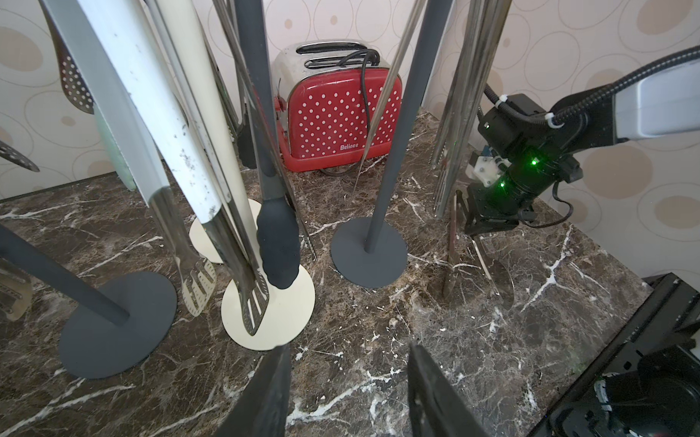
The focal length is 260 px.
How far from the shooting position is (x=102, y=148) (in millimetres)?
523

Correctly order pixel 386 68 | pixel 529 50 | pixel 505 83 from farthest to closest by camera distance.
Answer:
pixel 505 83 > pixel 529 50 > pixel 386 68

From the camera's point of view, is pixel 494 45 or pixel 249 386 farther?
pixel 494 45

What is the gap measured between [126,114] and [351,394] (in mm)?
355

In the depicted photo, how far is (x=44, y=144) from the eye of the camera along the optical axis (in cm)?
47.2

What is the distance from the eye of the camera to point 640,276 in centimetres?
54.1

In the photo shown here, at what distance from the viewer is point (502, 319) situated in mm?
413

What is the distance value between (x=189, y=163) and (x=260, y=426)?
12.1cm

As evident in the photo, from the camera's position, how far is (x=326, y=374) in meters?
0.35

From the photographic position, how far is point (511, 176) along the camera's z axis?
1.218ft

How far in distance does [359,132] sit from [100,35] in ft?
1.59

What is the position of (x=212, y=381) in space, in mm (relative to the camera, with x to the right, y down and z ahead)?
(-177, 197, 329)

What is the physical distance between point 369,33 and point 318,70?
30.9 cm

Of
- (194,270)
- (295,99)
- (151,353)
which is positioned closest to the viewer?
(194,270)

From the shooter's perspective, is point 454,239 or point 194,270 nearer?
point 194,270

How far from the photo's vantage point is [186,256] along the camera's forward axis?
210 millimetres

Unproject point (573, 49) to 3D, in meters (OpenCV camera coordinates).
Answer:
(0.448, -0.320, 0.515)

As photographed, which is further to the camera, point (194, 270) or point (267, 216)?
point (194, 270)

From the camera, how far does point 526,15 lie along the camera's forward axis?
0.56 m

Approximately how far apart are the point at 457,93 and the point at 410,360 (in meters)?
0.21

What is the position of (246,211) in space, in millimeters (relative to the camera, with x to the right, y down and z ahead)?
(-92, -6, 225)

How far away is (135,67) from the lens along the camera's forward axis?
4.01 inches

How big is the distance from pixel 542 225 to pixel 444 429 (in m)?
0.60
